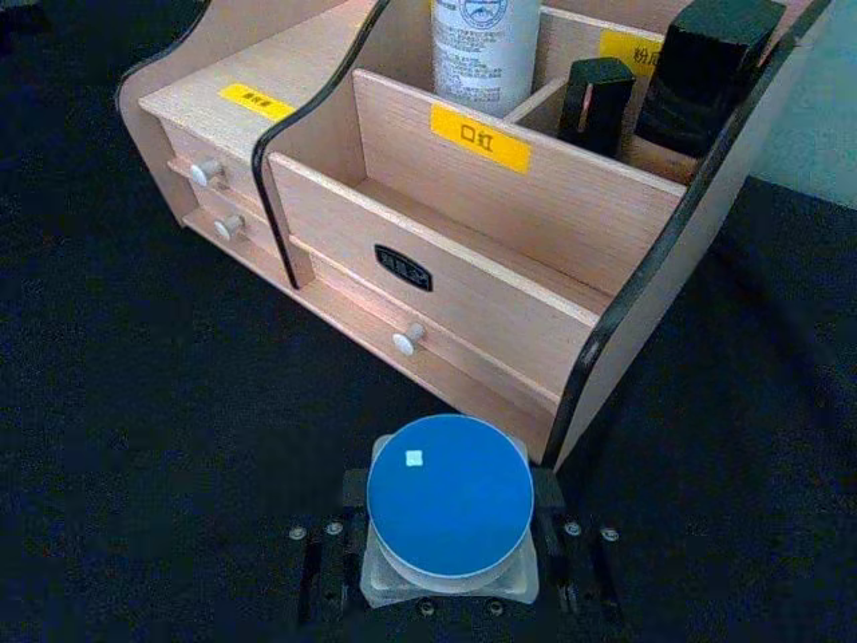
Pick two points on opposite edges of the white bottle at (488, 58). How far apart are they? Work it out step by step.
Real size ≈ 4.4 cm
Edge pixels: (433, 58), (534, 58)
Size in the image = 534 - 433 = 101 px
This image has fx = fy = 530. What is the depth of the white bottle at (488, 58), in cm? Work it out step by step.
Depth = focal length · real size / size in the image = 530 · 4.4 / 101 = 23.1 cm
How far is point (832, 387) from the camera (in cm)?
24.1
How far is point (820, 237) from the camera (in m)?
0.300
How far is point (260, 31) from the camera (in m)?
0.317
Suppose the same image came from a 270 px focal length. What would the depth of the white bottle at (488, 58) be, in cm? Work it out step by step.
Depth = focal length · real size / size in the image = 270 · 4.4 / 101 = 11.8 cm
